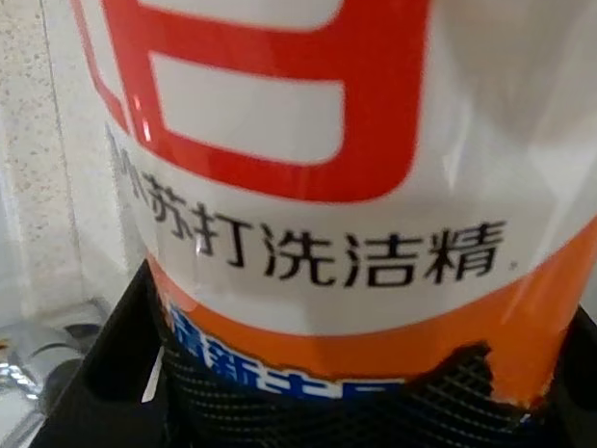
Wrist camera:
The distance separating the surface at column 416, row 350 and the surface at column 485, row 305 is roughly 0.9 centimeters.
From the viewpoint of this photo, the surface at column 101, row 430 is 8.3 centimeters away.
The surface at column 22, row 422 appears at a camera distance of 51.6 centimeters.
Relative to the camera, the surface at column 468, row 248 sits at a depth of 6.3 centimeters.
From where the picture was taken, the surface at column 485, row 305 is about 6.8 centimeters away.
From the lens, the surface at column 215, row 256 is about 6.7 centimeters away.
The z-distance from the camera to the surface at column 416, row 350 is 6.9 centimeters.
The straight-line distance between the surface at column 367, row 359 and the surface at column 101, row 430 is 3.9 centimeters.
